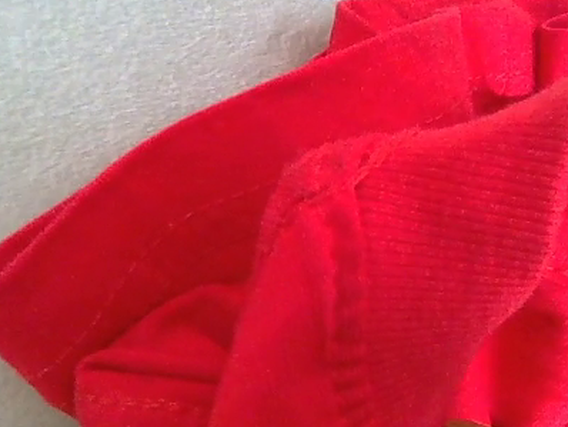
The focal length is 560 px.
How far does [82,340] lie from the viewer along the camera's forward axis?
0.073m

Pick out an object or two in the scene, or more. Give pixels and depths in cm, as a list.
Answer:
- t-shirt [438, 233]: 6.2 cm

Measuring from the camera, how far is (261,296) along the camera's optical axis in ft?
0.202

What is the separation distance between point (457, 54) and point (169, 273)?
0.058 m

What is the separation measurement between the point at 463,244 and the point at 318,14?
0.057 metres

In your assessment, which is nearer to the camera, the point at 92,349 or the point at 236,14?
the point at 92,349

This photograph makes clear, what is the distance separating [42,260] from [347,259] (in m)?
0.038

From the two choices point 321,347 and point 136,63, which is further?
point 136,63

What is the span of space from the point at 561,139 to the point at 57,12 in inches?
2.74

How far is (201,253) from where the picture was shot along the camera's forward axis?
0.253 feet

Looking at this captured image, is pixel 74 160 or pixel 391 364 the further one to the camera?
pixel 74 160

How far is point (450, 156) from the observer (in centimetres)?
6.2

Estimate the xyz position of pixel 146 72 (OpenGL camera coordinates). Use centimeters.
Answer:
(-2.1, 2.2, -8.8)

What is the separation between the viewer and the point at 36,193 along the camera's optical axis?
8.1cm

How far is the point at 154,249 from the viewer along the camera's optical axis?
0.076 meters

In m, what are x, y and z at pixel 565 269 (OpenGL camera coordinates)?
(0.046, -0.009, -0.087)

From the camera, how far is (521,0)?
0.110 metres

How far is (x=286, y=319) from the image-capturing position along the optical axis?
0.198 ft
